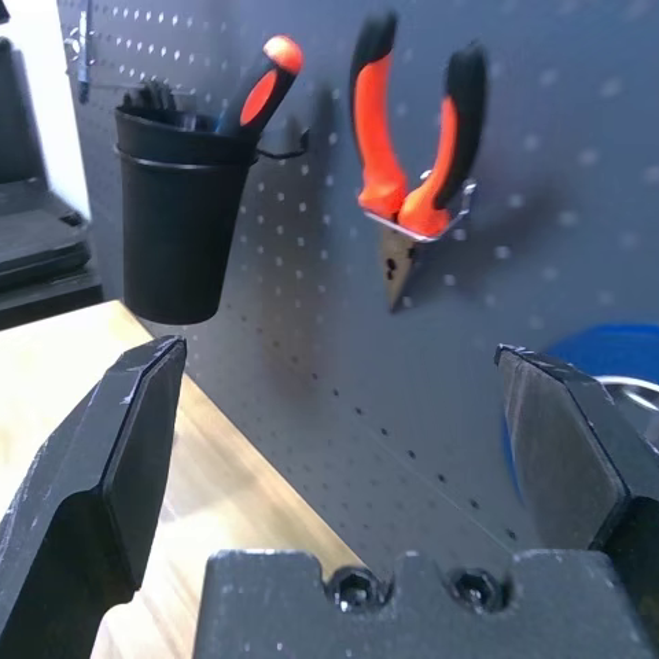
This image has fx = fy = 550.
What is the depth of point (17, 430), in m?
0.532
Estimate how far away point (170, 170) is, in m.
0.290
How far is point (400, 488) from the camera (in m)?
0.361
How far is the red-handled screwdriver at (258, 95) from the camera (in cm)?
28.5
